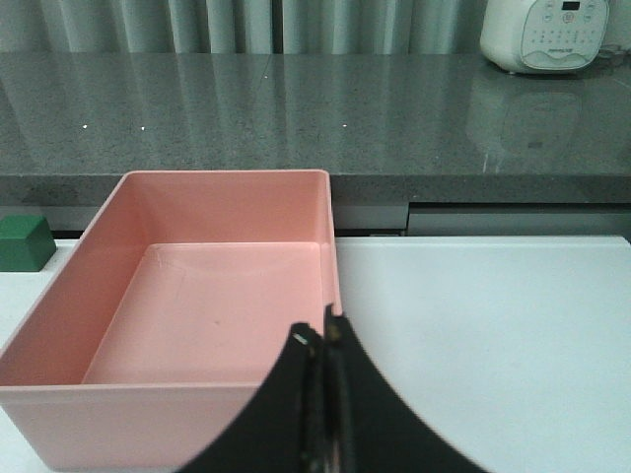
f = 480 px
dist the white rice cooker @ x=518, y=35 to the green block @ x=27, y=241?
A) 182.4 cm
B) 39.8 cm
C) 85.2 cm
C) 85.2 cm
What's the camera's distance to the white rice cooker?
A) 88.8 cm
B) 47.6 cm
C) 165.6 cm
A) 88.8 cm
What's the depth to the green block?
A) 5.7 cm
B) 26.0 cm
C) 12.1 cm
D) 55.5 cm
D) 55.5 cm
